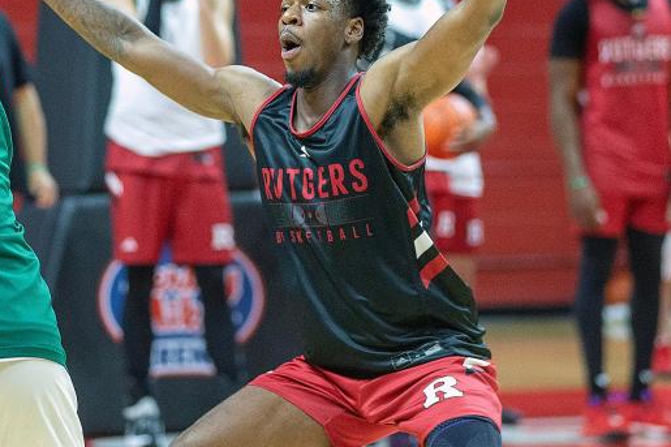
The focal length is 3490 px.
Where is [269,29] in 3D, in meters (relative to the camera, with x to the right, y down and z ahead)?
(-0.51, -1.49, 26.82)

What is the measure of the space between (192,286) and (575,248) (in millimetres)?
12224

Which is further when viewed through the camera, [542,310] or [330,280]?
[542,310]

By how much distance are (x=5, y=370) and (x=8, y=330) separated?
0.09m

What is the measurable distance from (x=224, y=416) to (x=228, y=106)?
39.8 inches

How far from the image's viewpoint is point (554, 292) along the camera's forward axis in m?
28.7

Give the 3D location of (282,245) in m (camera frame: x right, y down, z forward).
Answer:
(-0.13, 0.05, 8.61)

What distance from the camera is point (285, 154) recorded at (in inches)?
335

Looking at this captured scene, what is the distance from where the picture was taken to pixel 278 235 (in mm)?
8593

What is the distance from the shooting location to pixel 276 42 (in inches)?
1045

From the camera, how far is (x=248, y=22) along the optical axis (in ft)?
87.6

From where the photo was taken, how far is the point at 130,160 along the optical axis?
51.0ft

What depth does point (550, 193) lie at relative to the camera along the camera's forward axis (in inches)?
1125

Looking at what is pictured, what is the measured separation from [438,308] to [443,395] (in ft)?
1.17

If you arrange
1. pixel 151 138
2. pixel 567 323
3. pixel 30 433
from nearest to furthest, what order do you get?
pixel 30 433 < pixel 151 138 < pixel 567 323

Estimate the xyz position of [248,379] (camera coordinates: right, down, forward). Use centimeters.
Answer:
(-41, 73, 1636)

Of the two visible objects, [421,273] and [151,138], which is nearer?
[421,273]

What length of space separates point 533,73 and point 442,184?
12397mm

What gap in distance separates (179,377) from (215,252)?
116cm

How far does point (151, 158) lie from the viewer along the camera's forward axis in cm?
1547

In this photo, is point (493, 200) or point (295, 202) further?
point (493, 200)

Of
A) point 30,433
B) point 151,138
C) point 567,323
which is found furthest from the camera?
point 567,323

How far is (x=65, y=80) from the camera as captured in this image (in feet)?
55.6
